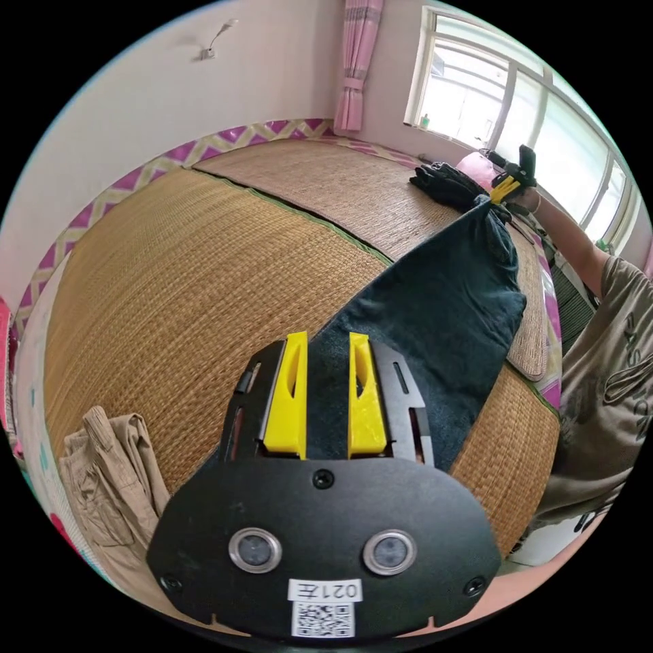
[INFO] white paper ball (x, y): No white paper ball visible.
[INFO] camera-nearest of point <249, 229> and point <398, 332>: point <398, 332>
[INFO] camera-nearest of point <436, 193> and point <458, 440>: point <458, 440>
